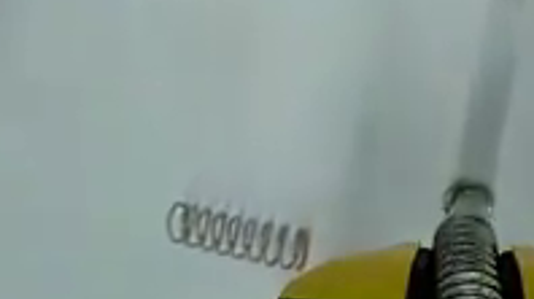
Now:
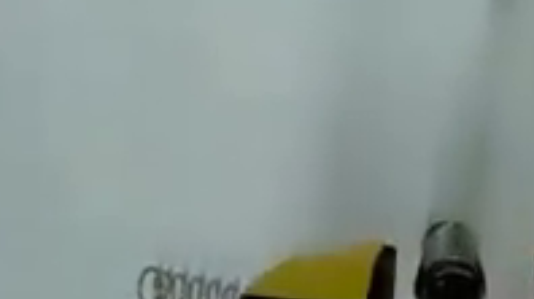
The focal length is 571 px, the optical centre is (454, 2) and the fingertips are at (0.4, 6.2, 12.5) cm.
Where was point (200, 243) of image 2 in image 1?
[228, 186]
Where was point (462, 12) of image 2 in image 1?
out of view
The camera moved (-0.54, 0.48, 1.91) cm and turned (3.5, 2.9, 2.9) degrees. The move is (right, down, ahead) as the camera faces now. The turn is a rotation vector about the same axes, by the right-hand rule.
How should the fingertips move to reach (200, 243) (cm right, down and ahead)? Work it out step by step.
In image 1: (228, 186)
Lens distortion: too large to triangulate
Estimated depth: about 16.1 cm
Right of the camera: about -8.3 cm
Down from the camera: about 7.9 cm
Offset = (right, down, depth) - fingertips = (-8.3, 7.9, 16.1) - (0.4, 6.2, 12.5) = (-8.7, 1.7, 3.6) cm
Between the fingers? no
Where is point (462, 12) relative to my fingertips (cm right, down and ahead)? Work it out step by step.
In image 1: out of view, so can't triangulate
Estimated depth: about 18.1 cm
Right of the camera = (x - centre x) * depth / focal length = (462 - 454) * 18.1 / 571 = 0.3 cm
Down from the camera = (y - centre y) * depth / focal length = (12 - 2) * 18.1 / 571 = 0.3 cm
Offset = (right, down, depth) - fingertips = (0.3, 0.3, 18.1) - (0.4, 6.2, 12.5) = (-0.1, -5.9, 5.6) cm
Between the fingers? no
